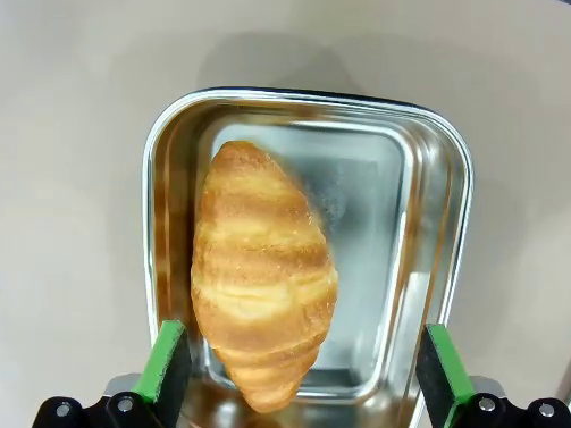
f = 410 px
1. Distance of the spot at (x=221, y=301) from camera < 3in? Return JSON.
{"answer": false}
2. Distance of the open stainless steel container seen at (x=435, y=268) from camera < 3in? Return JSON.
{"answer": false}
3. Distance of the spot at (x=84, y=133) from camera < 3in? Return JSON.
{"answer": false}
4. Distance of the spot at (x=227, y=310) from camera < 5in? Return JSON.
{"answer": false}
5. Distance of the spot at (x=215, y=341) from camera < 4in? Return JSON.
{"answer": false}
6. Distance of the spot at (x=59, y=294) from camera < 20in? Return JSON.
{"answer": true}
